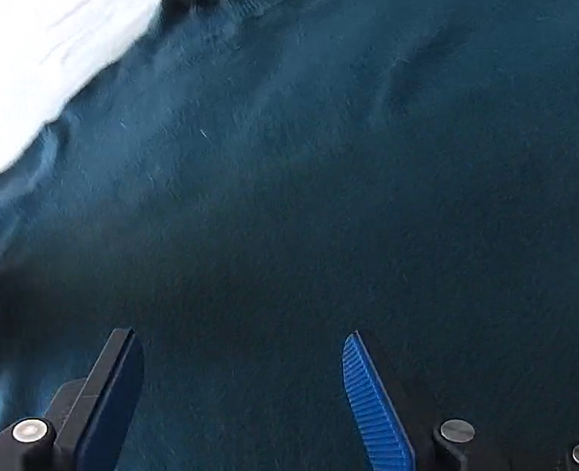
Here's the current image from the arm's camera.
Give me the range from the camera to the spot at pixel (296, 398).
From the lens, the spot at pixel (296, 398) is about 6.9 inches away.

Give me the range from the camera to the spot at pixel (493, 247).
From the lens, the spot at pixel (493, 247) is about 6.3 inches away.

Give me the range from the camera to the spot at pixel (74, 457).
From the lens, the spot at pixel (74, 457) is about 2.7 inches away.

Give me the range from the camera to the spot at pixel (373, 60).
From the lens, the spot at pixel (373, 60) is about 9.0 inches away.

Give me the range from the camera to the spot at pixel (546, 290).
From the lens, the spot at pixel (546, 290) is about 5.7 inches away.

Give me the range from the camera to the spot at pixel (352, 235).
From the lens, the spot at pixel (352, 235) is about 7.6 inches away.

